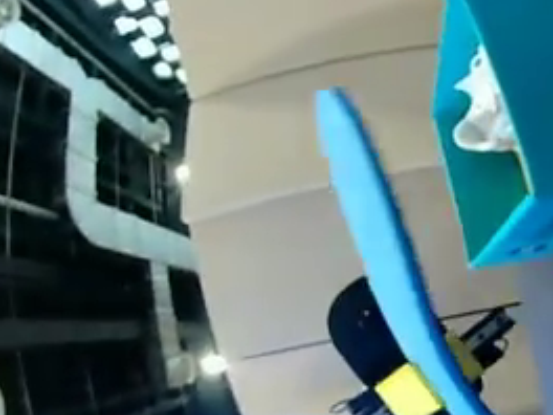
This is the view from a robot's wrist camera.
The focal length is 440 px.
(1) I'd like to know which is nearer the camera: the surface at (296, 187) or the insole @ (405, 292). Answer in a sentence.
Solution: Of the surface at (296, 187) and the insole @ (405, 292), the shallower in depth is the insole @ (405, 292).
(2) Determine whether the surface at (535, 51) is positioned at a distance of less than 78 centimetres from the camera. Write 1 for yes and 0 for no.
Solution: 1
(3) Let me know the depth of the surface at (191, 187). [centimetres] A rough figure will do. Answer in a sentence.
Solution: The surface at (191, 187) lies at roughly 210 centimetres from the camera.
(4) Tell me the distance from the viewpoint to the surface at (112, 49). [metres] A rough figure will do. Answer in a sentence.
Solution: The surface at (112, 49) has a depth from the camera of 5.21 metres.
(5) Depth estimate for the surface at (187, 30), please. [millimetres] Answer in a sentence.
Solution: The estimated depth of the surface at (187, 30) from the camera is 2284 millimetres.
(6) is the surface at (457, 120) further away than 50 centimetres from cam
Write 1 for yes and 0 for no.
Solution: 1
